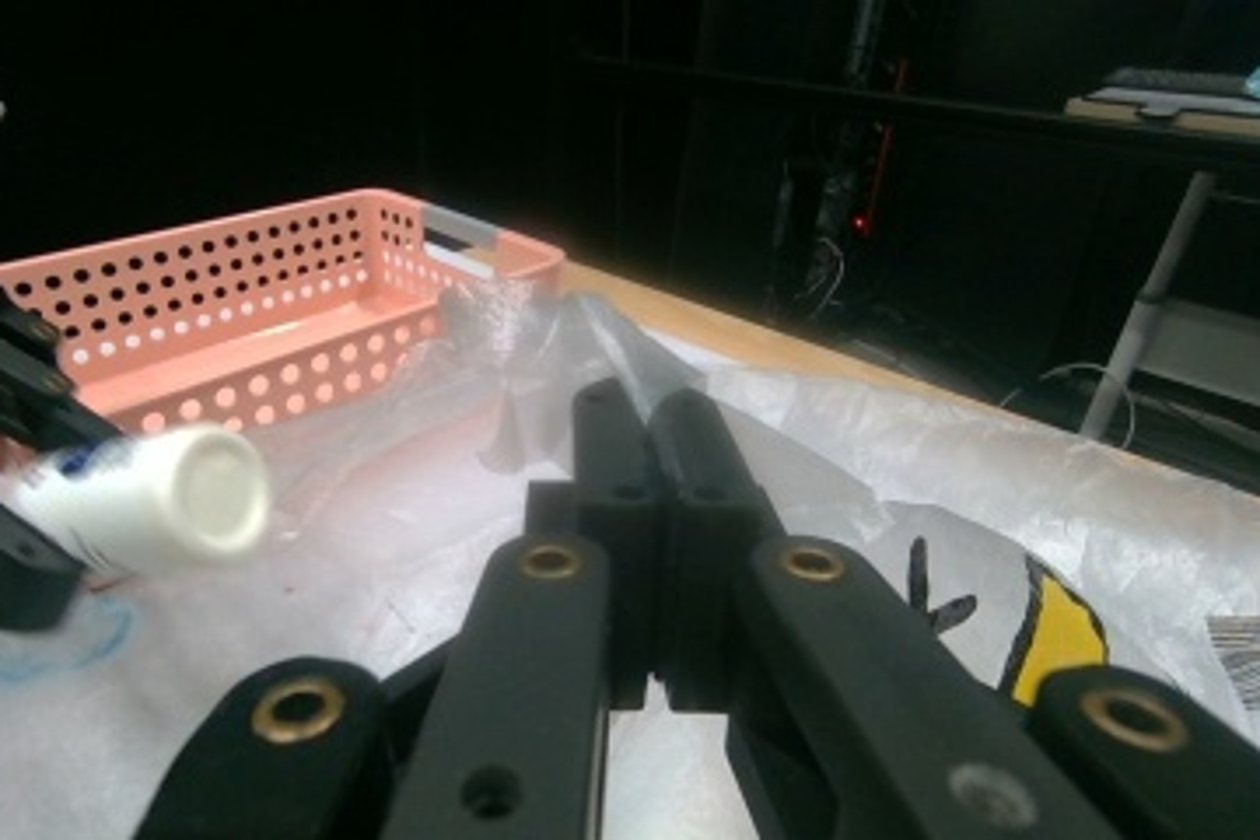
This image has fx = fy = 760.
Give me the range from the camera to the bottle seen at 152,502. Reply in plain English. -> About 15.2 cm from the camera.
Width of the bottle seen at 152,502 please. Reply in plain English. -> Looks like 3.0 cm.
